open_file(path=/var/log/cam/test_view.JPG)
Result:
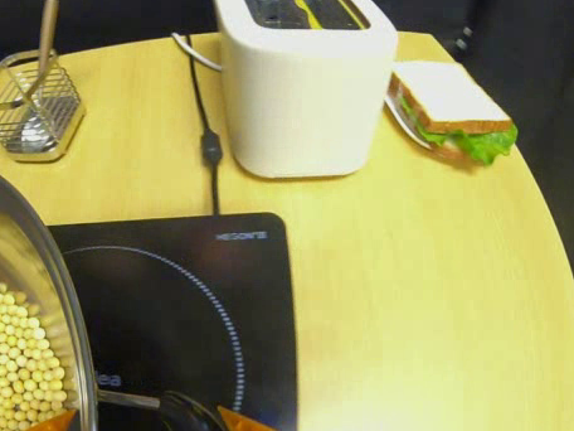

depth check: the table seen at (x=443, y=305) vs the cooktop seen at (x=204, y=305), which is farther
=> I think the table.
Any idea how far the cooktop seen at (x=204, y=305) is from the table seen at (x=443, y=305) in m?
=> Somewhere around 0.192 m.
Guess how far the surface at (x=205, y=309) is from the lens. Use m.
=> Maybe 0.246 m.
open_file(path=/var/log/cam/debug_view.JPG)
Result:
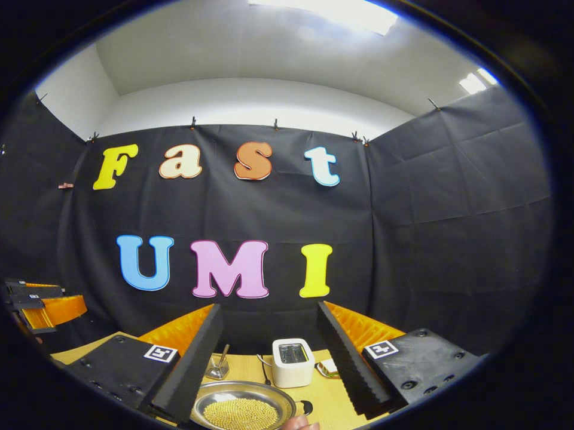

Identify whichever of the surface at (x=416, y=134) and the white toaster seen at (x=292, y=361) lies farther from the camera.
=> The more distant is the surface at (x=416, y=134).
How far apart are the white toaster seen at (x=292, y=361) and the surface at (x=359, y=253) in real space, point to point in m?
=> Just about 0.748 m.
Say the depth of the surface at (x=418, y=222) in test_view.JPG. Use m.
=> It's 0.350 m away.
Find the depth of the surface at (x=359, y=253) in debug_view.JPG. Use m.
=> Maybe 1.009 m.
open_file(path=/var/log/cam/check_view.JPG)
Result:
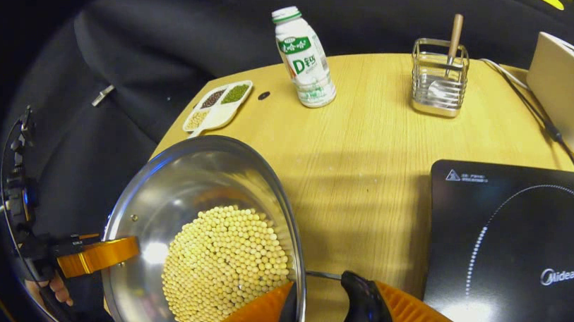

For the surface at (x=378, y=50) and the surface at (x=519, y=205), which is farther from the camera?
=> My answer is the surface at (x=378, y=50).
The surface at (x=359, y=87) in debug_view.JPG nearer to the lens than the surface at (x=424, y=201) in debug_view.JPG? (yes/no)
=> No
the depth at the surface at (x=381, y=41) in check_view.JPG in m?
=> 0.512 m or so.
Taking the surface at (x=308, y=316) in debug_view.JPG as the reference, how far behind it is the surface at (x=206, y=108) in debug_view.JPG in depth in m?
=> The gap is 0.378 m.
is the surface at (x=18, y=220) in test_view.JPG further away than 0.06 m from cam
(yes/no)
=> Yes
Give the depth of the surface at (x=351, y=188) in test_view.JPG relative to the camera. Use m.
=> Maybe 0.369 m.
